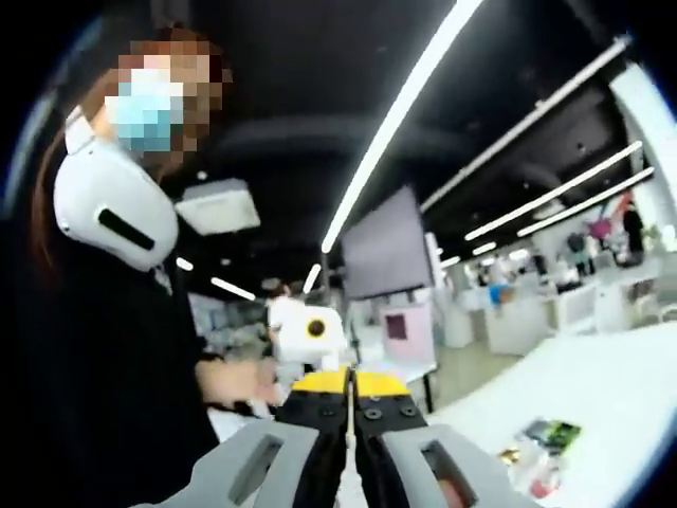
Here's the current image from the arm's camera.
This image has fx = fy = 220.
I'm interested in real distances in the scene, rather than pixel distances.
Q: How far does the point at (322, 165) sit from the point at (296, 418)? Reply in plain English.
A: The distance separating the point at (296, 418) and the point at (322, 165) is roughly 272cm.
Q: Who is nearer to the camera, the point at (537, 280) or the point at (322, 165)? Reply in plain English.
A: Of the two, the point at (537, 280) and the point at (322, 165), the one nearest the camera is the point at (322, 165).
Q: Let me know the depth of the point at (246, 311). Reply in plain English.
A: From the lens, the point at (246, 311) is about 501cm away.
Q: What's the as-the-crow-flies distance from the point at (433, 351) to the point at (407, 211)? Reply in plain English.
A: The point at (433, 351) and the point at (407, 211) sit about 49cm from each other.
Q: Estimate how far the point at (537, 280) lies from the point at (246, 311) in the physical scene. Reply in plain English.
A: The straight-line distance between the point at (246, 311) and the point at (537, 280) is 618cm.
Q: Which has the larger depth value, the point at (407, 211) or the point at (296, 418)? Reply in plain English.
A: Looking at the point at (407, 211) and the point at (296, 418), the one further back is the point at (407, 211).
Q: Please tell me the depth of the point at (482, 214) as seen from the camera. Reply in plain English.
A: The point at (482, 214) is at a depth of 426cm.
